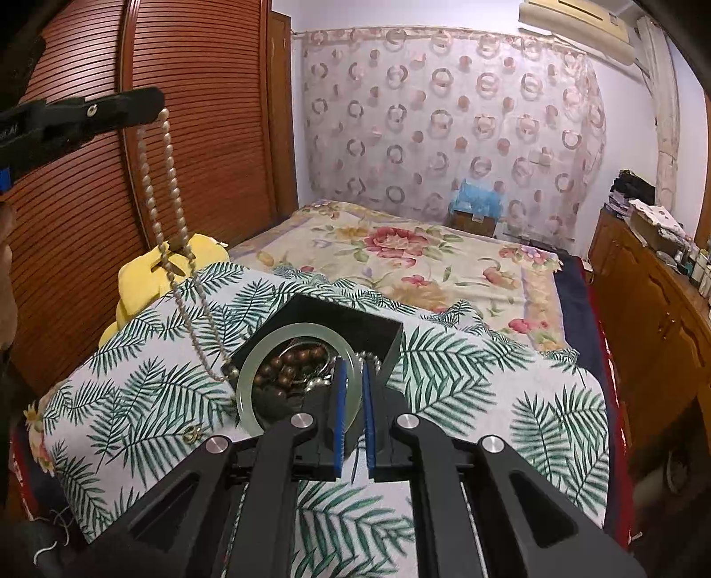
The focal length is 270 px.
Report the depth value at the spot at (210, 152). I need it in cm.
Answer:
87 cm
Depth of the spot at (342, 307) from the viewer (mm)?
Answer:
289 mm
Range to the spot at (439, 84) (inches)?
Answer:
54 in
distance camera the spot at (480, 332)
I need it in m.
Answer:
0.61 m
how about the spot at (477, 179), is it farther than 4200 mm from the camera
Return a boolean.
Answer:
False
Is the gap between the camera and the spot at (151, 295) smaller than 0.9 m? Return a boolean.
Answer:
True
